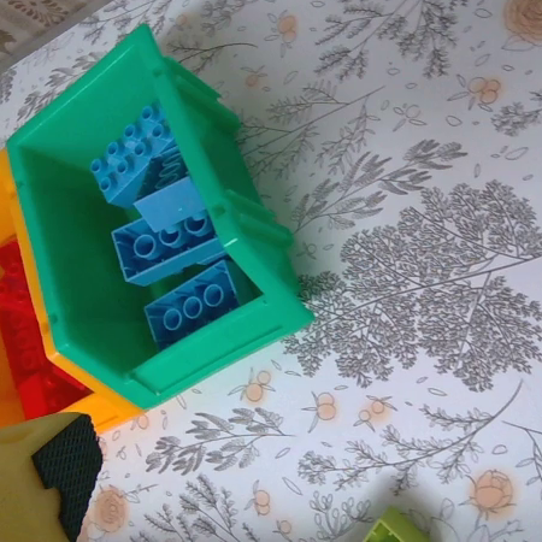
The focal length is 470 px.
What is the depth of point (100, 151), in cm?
30.5
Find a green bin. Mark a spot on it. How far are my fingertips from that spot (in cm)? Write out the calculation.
Where the fingertips would meet: at (327, 431), depth ≈ 9.3 cm
Green bin: at (222, 342), depth ≈ 25.3 cm
Ahead = object depth - fingertip depth = 25.3 - 9.3 = 16.0 cm
Right of the fingertips ≈ -5.5 cm
Down from the fingertips ≈ 1.3 cm
Total distance = √(ahead² + right² + down²) = √(16.0² + (-5.5)² + 1.3²) = 17.0 cm
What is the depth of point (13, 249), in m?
0.339
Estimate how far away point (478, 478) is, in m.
0.229
